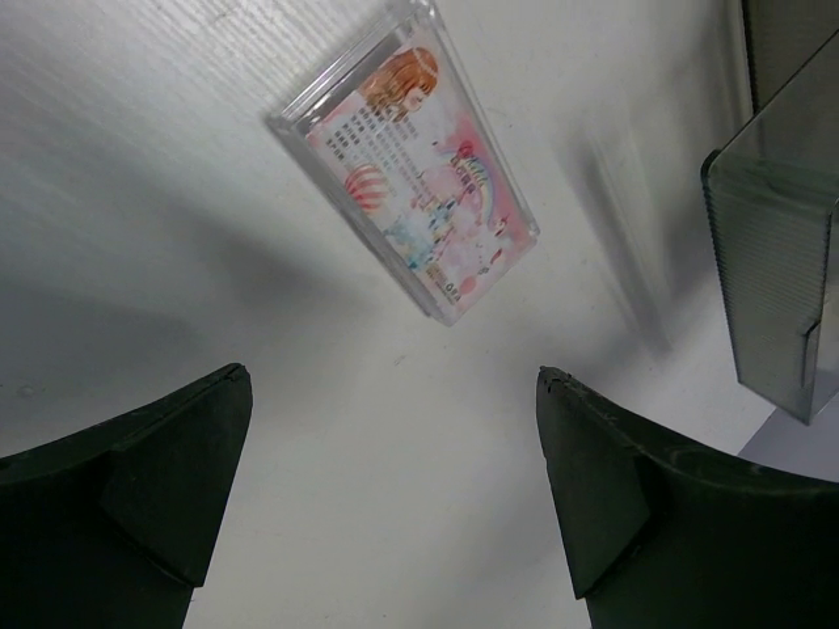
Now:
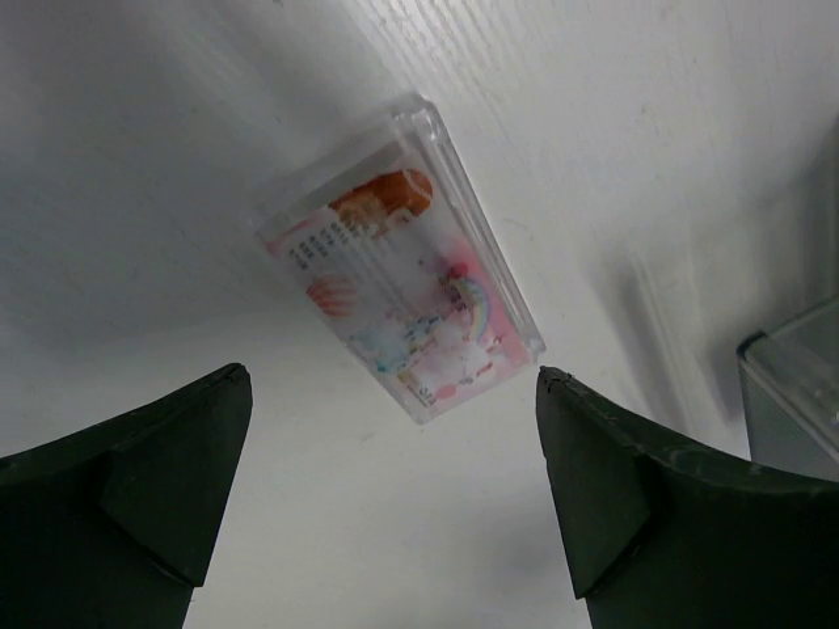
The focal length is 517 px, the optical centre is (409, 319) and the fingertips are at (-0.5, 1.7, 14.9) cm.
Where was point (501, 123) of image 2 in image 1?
[473, 14]
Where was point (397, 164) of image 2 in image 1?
[409, 43]
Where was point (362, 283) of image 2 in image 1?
[389, 170]
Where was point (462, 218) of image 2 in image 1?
[462, 95]
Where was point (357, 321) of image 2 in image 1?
[388, 213]
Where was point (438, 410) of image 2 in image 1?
[463, 307]
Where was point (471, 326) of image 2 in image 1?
[481, 209]
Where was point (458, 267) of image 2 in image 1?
[465, 146]
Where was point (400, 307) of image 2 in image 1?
[422, 194]
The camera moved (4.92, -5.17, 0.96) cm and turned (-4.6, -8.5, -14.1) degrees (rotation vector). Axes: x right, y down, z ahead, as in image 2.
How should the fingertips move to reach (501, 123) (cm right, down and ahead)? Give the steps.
Same point in image 1: (473, 14)
Lens distortion: small
Corrected for the turn = (473, 14) rotated by (4.6, 8.5, 14.1) degrees = (644, -22)
Parallax in y = -22 − 123 = -145 px
Pixels from centre = -22 − 319 = -341 px
Depth = (focal length × move down − pixels from centre × move ahead) / parallax = (517 × (-5.17) − (-341) × 0.96) / (-145) = (-2672.89 − (-327.36)) / (-145) = -2345.53 / (-145) = 16.2 cm
Right of the camera = (x − centre x) × depth / focal length = (501 − 409) × 16.2 / 517 = 2.9 cm
Down from the camera = (y − centre y) × depth / focal length = (123 − 319) × 16.2 / 517 = -6.1 cm
From the fingertips = (right, down, depth) − fingertips = (2.9, -6.1, 16.2) − (-0.5, 1.7, 14.9) = (3.4, -7.8, 1.3) cm
Between the fingers? no
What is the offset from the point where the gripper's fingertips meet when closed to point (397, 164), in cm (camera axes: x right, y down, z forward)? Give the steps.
Same point in image 1: (409, 43)
Lens distortion: small
Corrected for the turn = (409, 43) rotated by (4.6, 8.5, 14.1) degrees = (565, 0)
Parallax in x = 565 − 397 = 168 px
Pixels from centre = 565 − 409 = 156 px
Depth = (focal length × move right − pixels from centre × move ahead) / parallax = (517 × 4.92 − 156 × 0.96) / 168 = (2543.64 − 149.76) / 168 = 2393.88 / 168 = 14.2 cm
Right of the camera = (x − centre x) × depth / focal length = (397 − 409) × 14.2 / 517 = -0.3 cm
Down from the camera = (y − centre y) × depth / focal length = (164 − 319) × 14.2 / 517 = -4.3 cm
From the fingertips = (right, down, depth) − fingertips = (-0.3, -4.3, 14.2) − (-0.5, 1.7, 14.9) = (0.2, -6.0, -0.7) cm
Between the fingers? no
